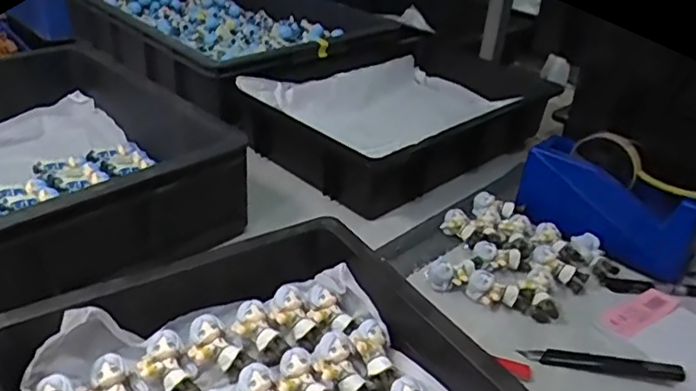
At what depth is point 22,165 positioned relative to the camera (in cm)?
72.8

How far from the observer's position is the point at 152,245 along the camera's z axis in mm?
580

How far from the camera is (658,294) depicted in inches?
21.80

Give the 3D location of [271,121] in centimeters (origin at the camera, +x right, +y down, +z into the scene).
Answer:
(-10.3, -9.9, 76.7)

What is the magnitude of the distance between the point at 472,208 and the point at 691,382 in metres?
0.304

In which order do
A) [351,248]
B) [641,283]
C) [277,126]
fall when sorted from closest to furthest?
[351,248] → [641,283] → [277,126]

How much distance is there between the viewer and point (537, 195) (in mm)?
705

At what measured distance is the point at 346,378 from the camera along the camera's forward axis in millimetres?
449

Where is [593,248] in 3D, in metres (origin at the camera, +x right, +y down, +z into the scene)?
(0.257, 0.055, 0.600)

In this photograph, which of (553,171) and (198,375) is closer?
(198,375)

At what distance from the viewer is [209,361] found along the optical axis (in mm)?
468

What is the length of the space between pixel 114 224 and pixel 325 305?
0.706 ft

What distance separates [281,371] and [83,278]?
0.217 metres

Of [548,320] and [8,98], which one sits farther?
[8,98]

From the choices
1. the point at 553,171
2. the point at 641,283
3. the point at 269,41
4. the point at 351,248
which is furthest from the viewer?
the point at 269,41

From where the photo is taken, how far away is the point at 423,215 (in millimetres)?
705

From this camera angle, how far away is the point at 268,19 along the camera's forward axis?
1141 mm

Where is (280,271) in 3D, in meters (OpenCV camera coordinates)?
(-0.065, 0.074, 0.556)

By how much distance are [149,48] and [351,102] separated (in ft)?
1.090

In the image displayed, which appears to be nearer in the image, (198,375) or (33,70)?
(198,375)

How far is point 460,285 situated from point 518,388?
0.679ft

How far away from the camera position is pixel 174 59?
2.846ft

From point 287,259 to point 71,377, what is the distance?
0.681ft
